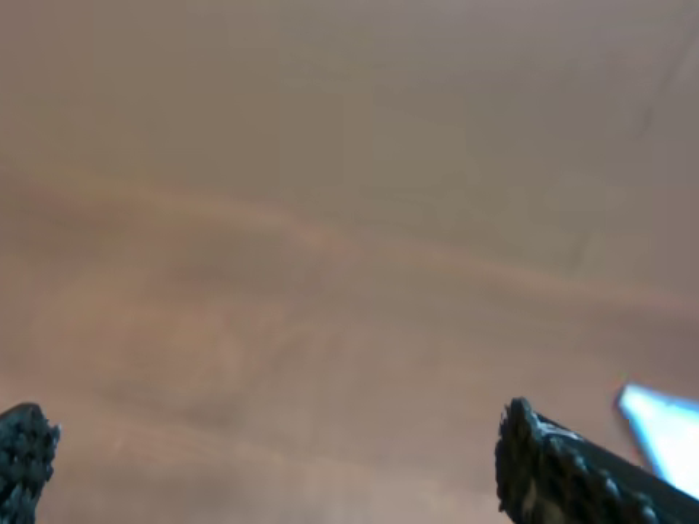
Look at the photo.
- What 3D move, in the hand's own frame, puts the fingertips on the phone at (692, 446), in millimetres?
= 307 right, 205 down and 184 forward
